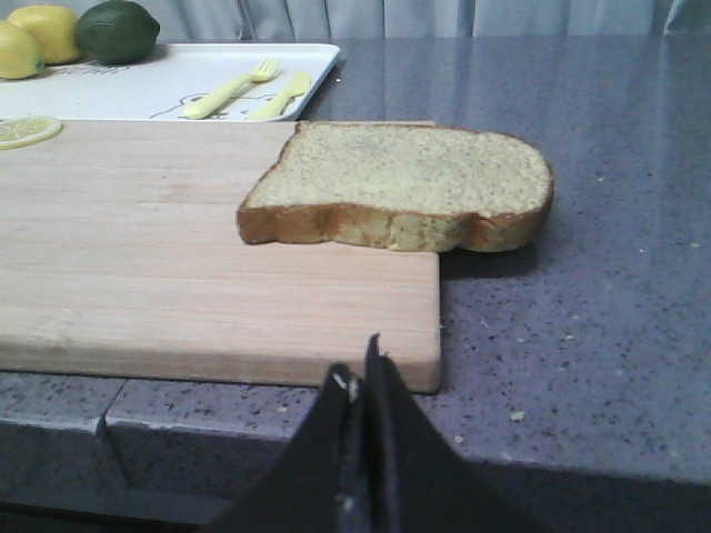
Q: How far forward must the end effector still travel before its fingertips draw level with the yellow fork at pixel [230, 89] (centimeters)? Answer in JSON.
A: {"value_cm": 41.1}
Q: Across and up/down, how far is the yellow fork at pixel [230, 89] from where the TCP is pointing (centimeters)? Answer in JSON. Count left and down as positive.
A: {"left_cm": 11.4, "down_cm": -3.6}
